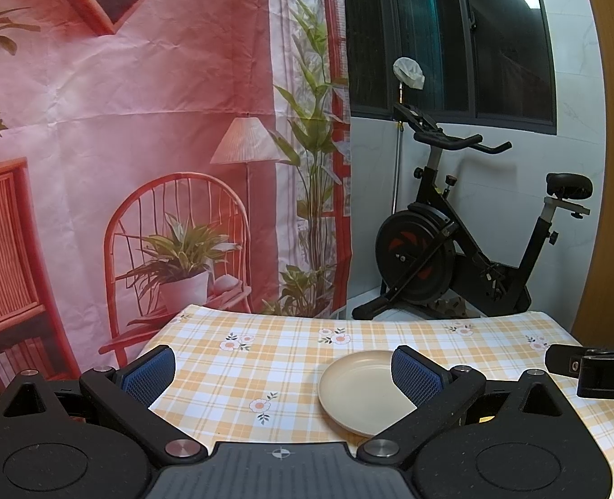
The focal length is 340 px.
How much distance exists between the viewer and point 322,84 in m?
1.034

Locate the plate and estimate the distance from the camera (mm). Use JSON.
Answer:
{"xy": [357, 385], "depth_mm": 497}

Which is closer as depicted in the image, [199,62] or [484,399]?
[484,399]

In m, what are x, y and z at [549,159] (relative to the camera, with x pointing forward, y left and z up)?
(1.206, -1.107, 0.420)

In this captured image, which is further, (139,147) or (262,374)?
(139,147)

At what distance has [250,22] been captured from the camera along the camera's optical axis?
76.6 centimetres

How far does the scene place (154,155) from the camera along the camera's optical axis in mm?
659

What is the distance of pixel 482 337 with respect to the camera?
2.040 feet

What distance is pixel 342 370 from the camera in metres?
0.521

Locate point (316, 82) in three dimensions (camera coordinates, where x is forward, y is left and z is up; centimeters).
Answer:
(101.0, -3.9, 54.6)

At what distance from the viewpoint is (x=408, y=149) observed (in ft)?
6.048

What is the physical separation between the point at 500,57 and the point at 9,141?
200.2 cm

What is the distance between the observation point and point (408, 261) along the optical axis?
1629 mm

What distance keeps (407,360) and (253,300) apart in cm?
89.6

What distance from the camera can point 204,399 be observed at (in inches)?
18.52

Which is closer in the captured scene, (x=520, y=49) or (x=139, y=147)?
(x=139, y=147)

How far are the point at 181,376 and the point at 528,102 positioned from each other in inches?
71.86

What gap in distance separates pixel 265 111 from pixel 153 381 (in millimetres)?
881
